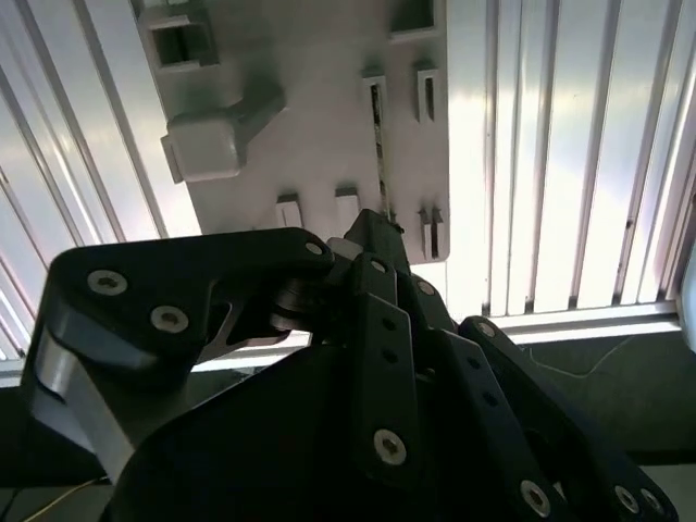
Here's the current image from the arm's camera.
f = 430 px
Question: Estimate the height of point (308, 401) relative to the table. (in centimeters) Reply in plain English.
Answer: Measured up from the table, point (308, 401) is at 27.8cm.

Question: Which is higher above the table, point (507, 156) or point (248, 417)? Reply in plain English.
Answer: The one that's higher is point (248, 417).

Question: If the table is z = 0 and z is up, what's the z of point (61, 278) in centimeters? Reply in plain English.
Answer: Point (61, 278) is 27.2cm above the table.

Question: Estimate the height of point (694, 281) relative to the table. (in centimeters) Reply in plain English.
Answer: Point (694, 281) is 3.4cm above the table.

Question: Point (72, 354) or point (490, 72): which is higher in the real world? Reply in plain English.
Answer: The one that's higher is point (72, 354).

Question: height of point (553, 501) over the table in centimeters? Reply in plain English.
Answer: Measured up from the table, point (553, 501) is at 29.1cm.

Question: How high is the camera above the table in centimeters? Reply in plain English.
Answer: The camera is 33.2cm above the table.

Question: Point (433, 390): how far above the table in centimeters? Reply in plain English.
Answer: Relative to the table, the height of point (433, 390) is 26.3cm.

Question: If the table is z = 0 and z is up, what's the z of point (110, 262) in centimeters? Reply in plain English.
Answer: Relative to the table, the height of point (110, 262) is 26.4cm.

